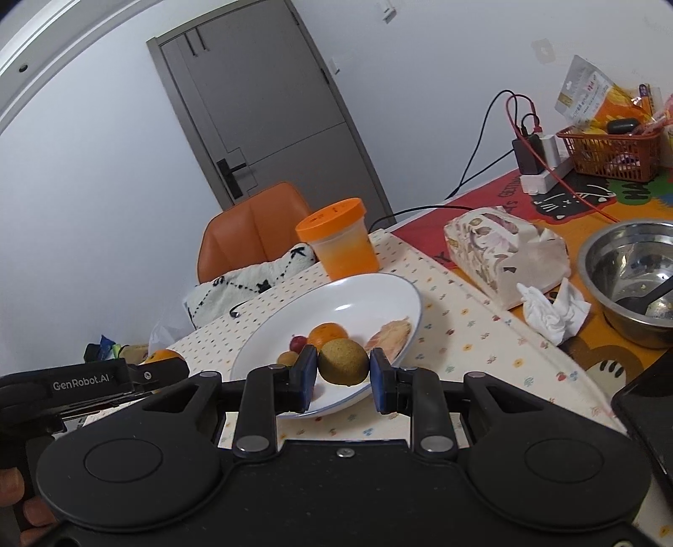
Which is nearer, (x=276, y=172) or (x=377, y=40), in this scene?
(x=377, y=40)

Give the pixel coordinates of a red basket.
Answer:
(610,154)

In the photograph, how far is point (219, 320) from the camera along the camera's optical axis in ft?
1.829

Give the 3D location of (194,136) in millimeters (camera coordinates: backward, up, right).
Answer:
(-1420, 758, -808)

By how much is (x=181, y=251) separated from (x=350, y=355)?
1734 millimetres

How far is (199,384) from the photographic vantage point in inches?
3.20

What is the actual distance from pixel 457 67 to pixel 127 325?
2.085 metres

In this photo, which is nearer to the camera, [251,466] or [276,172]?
[251,466]

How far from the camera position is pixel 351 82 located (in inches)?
53.67

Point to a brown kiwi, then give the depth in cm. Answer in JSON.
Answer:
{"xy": [343, 362], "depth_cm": 12.7}

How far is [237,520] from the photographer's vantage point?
0.036 meters

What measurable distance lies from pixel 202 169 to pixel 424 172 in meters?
1.127

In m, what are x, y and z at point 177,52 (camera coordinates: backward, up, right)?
(-1.227, 1.259, -0.938)

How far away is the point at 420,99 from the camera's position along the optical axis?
3.217ft

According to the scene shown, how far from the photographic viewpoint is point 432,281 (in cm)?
35.3

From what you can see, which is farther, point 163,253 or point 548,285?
point 163,253

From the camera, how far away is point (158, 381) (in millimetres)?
149

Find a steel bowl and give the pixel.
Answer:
(631, 274)

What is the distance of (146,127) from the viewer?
4.349ft

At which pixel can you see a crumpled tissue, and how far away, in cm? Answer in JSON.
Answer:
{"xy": [551, 309], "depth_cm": 18.9}

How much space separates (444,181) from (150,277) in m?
1.613
